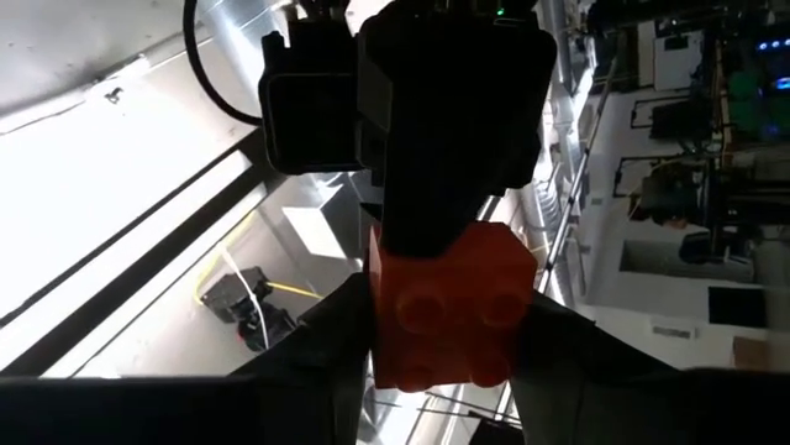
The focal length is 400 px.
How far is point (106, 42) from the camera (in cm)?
163.4
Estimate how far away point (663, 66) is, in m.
4.408
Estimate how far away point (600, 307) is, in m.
4.903
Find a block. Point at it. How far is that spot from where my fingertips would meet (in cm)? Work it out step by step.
Where the fingertips would meet: pixel (435, 296), depth ≈ 11.0 cm
Block: pixel (451, 303), depth ≈ 8.4 cm
Forward = object depth − fingertip depth = 8.4 − 11.0 = -2.6 cm
Right of the fingertips ≈ 0.1 cm
Down from the fingertips ≈ -0.3 cm
Distance = √(forward² + right² + down²) = √((-2.6)² + 0.1² + (-0.3)²) = 2.6 cm
